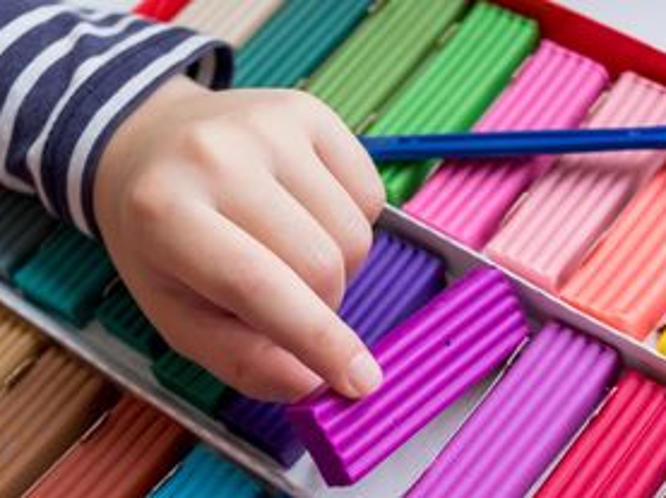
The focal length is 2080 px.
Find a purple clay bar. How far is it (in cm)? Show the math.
Location: (414, 376)
Opposite edges: (316, 463), (513, 292)
Span in the image = √((513 − 316)² + (463 − 292)²) = 261 px
Physical span ≈ 5.6 cm
Depth = focal length × physical span ÷ span in the image = 2080 × 5.6 ÷ 261 = 44.6 cm
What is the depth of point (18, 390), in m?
0.48
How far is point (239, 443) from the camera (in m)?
0.46
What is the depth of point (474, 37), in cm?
49.9
